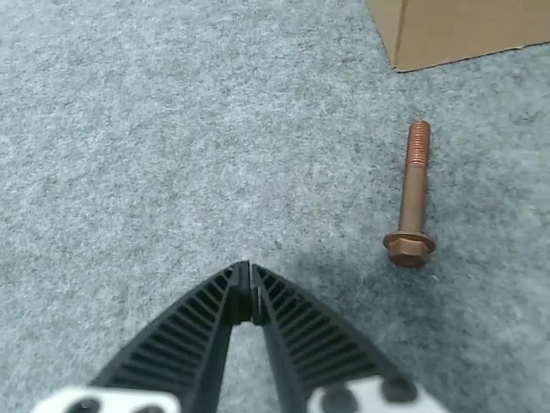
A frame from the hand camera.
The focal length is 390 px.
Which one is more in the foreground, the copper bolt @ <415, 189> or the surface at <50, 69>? copper bolt @ <415, 189>
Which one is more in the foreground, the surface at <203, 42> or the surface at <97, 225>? surface at <97, 225>
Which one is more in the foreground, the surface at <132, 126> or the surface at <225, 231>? surface at <225, 231>
